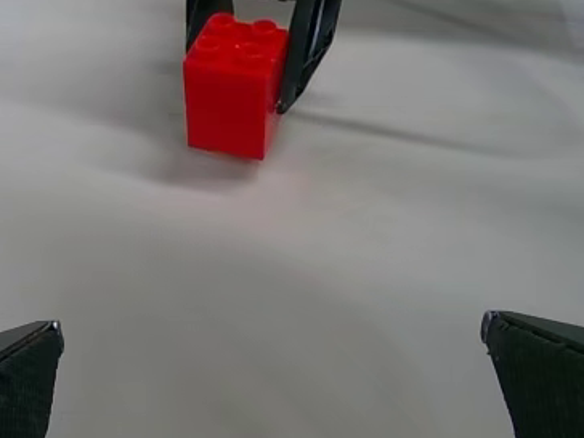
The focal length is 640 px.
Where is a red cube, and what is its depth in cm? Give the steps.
Location: (235, 63)
Edge pixels: (223, 153), (239, 23)
Apparent size = sqrt((239 - 223)^2 + (153 - 23)^2) = 131 px
Actual size: about 4.8 cm
Depth = focal length * actual size / apparent size = 640 * 4.8 / 131 = 23.5 cm
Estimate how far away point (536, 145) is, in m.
0.257
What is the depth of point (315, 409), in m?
0.167
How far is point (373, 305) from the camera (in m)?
0.196
